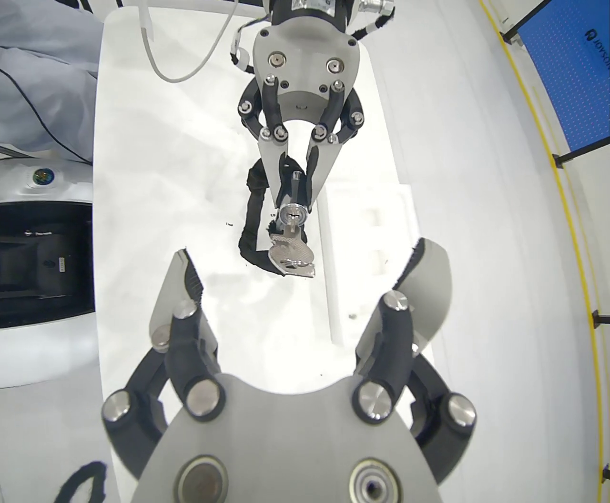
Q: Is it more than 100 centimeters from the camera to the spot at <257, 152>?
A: no
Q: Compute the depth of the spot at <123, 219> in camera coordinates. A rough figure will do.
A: 36 centimeters
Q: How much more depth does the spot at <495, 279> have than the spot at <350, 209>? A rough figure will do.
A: 99 centimeters
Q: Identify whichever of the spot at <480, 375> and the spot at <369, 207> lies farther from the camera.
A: the spot at <480, 375>
